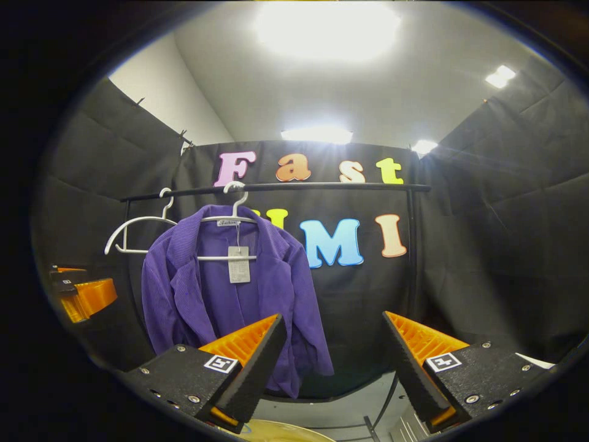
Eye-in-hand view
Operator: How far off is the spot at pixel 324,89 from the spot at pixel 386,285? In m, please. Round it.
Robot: 2.46 m
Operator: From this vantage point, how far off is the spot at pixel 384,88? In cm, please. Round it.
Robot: It's roughly 164 cm from the lens.
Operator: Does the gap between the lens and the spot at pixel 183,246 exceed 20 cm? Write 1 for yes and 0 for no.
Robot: 1
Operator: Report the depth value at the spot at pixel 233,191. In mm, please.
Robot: 441 mm from the camera.
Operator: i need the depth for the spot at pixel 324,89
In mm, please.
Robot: 1890 mm from the camera.
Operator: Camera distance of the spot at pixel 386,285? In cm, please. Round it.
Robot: Its depth is about 95 cm.
